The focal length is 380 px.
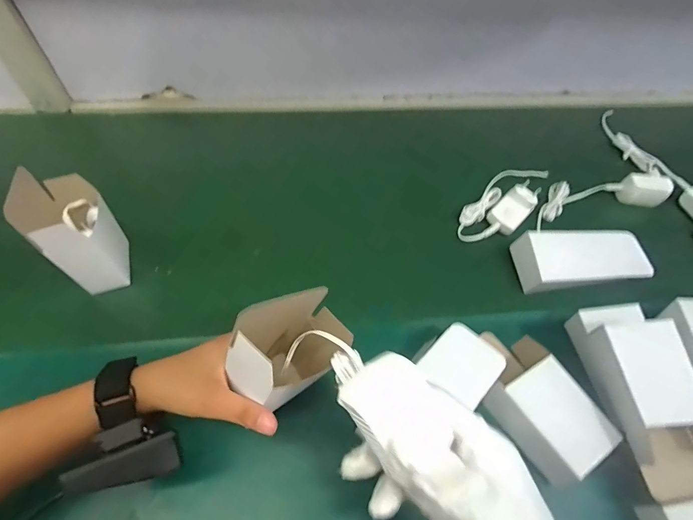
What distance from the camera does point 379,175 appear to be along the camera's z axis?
61.0cm

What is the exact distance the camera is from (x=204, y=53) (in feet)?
2.094

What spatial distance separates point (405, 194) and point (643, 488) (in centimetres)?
43.6

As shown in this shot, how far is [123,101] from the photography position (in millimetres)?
627

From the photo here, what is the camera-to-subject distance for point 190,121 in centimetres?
67.0

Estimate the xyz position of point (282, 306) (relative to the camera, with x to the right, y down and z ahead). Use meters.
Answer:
(-0.040, 0.029, 0.240)

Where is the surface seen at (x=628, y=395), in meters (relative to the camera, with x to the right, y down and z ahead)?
(0.244, 0.118, 0.332)

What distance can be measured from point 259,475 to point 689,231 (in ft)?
2.086

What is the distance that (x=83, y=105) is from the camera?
0.617m

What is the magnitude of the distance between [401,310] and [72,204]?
0.369 metres

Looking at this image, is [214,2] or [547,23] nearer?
[214,2]

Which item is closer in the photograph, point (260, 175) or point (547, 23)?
point (260, 175)

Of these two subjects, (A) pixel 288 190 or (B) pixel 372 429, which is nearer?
(B) pixel 372 429

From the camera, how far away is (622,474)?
1.145ft

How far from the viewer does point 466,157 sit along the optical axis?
584 mm

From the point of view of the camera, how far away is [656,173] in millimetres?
550

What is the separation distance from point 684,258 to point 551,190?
0.184 meters

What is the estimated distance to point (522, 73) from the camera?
748 millimetres

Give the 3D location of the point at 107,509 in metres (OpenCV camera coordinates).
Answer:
(-0.203, 0.211, 0.325)

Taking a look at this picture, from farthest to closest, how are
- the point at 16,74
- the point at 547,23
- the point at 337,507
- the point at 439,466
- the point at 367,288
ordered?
the point at 547,23, the point at 16,74, the point at 367,288, the point at 337,507, the point at 439,466

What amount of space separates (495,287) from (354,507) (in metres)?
0.320

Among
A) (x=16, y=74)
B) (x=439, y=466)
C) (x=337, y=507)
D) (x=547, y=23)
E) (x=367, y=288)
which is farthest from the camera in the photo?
(x=547, y=23)

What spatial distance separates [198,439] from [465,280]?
385 millimetres
